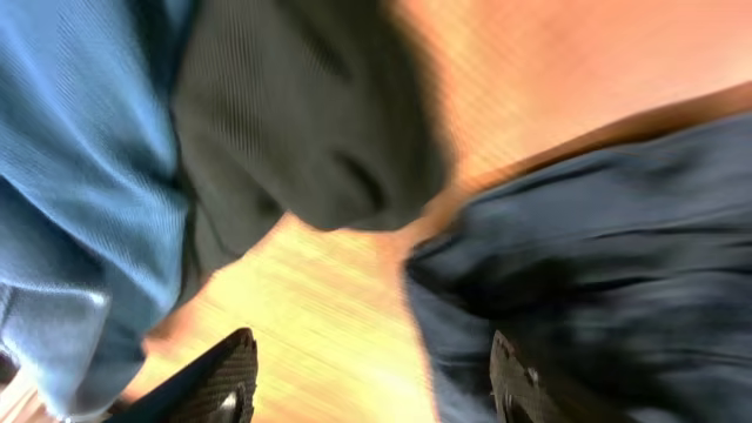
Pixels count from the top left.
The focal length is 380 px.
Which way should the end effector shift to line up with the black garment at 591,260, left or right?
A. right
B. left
A. right
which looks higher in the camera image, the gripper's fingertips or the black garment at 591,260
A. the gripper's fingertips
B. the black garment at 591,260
B. the black garment at 591,260
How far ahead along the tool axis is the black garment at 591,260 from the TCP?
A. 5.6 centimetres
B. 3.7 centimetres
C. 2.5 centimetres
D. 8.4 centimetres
A. 5.6 centimetres
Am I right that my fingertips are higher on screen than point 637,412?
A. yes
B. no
A. yes
